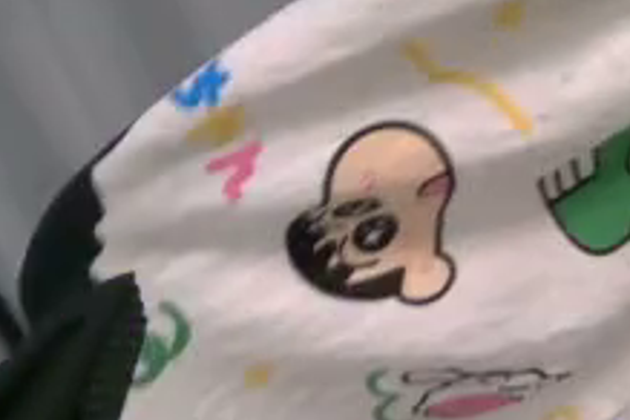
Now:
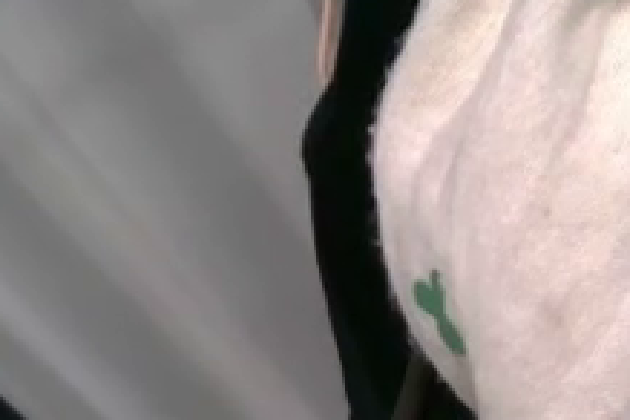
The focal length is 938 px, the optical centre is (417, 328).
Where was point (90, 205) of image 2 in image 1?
[52, 83]
